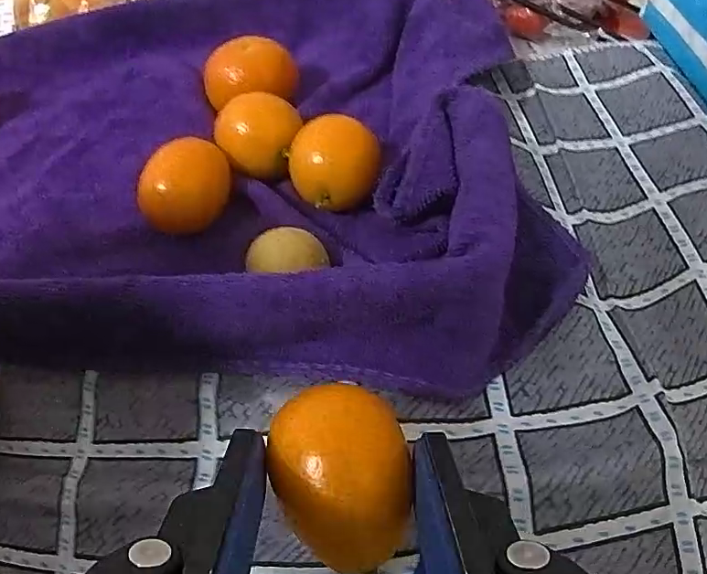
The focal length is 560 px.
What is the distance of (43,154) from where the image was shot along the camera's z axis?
24.1 cm

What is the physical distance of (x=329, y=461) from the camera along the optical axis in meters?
0.103

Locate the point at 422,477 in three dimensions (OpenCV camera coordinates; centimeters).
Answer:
(1.3, 3.6, 10.1)

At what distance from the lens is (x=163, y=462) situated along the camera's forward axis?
0.151m

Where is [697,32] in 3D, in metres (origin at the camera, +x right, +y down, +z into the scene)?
(0.162, -0.121, 0.210)

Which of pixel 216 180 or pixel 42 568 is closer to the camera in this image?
pixel 42 568

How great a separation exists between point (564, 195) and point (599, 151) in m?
0.033

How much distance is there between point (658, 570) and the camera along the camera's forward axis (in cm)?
11.2

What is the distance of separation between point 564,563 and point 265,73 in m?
0.209

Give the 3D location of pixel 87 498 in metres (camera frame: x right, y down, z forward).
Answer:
(-0.078, 0.061, 0.143)

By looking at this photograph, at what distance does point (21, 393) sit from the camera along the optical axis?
166 mm

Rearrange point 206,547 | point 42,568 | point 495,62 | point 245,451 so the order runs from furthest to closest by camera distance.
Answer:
point 495,62
point 42,568
point 245,451
point 206,547

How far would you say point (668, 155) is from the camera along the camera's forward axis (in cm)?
20.1

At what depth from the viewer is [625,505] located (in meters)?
0.123

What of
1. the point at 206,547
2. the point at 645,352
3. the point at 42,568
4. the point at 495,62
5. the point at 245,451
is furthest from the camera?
the point at 495,62

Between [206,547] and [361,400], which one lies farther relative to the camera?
[361,400]

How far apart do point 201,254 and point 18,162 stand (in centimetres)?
13.4

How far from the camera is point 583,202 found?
0.200 meters

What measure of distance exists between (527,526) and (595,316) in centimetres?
7.3

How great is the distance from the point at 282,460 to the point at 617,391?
0.320 feet

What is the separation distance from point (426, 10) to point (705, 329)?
18.3cm

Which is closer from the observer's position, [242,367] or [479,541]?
[479,541]

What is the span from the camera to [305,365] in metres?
0.155
